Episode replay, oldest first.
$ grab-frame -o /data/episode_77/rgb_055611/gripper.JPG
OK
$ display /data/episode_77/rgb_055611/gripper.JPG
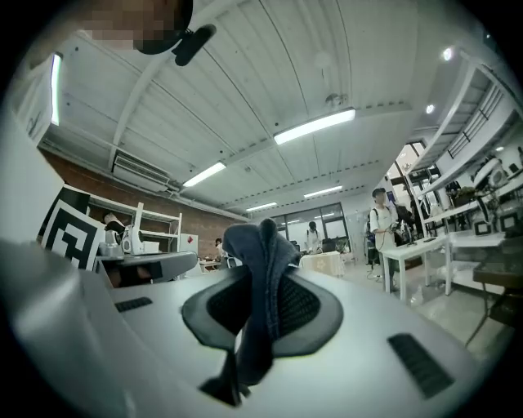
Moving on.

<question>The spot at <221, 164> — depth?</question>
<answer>206 centimeters</answer>
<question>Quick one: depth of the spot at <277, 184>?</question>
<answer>372 centimeters</answer>
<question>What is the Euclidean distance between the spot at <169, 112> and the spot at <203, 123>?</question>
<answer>54 centimeters</answer>
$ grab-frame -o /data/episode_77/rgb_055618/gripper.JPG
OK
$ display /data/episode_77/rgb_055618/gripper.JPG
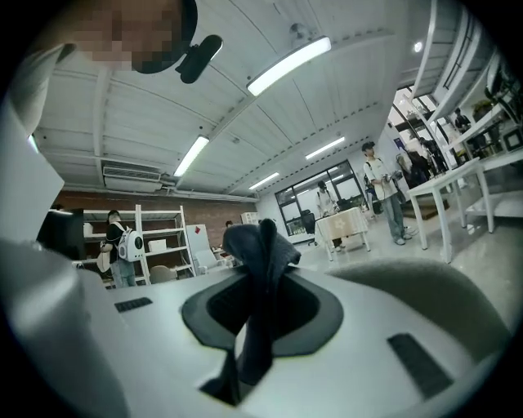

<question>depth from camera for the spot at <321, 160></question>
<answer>457 centimeters</answer>
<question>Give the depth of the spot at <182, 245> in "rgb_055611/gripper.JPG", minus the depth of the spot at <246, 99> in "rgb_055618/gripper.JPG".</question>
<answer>111 centimeters</answer>
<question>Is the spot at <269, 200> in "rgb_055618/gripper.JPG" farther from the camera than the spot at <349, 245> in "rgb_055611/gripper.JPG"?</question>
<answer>yes</answer>
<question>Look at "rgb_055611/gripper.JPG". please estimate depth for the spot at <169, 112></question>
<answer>127 centimeters</answer>
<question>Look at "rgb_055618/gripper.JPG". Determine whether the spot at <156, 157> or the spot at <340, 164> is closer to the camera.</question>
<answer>the spot at <156, 157></answer>
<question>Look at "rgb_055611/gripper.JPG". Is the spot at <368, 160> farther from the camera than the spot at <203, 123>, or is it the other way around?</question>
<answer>the spot at <368, 160></answer>
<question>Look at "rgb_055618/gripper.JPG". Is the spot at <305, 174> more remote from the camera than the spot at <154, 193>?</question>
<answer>yes</answer>
